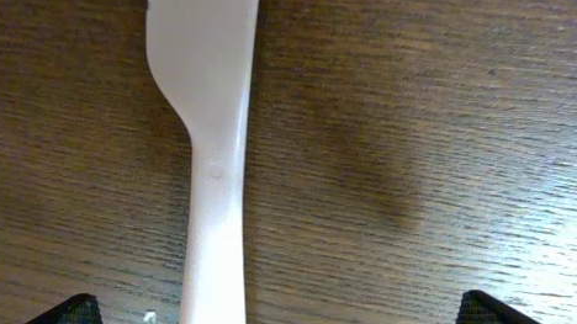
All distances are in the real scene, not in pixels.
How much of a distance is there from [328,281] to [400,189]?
0.04 m

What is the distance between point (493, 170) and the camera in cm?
9.6

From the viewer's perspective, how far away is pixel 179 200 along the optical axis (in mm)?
105

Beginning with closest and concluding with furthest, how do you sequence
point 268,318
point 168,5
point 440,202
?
point 168,5, point 440,202, point 268,318

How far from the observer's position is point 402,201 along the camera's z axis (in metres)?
0.10

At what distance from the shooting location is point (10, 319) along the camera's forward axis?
13.0 centimetres

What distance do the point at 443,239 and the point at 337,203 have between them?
0.03 metres

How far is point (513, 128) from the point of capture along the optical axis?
0.09 meters

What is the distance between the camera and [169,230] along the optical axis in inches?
4.32

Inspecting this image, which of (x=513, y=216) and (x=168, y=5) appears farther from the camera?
(x=513, y=216)

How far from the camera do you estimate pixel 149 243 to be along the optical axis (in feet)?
0.37

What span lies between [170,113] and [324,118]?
0.118 feet

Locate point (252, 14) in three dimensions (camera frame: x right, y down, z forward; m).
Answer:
(-0.007, -0.030, 0.081)

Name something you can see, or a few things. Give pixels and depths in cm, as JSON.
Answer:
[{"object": "white plastic knife", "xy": [210, 134], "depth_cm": 9.0}]

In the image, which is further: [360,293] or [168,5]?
[360,293]

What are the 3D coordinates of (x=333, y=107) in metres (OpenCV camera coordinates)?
(0.010, -0.012, 0.091)

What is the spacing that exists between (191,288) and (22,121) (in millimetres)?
61

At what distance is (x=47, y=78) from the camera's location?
92mm
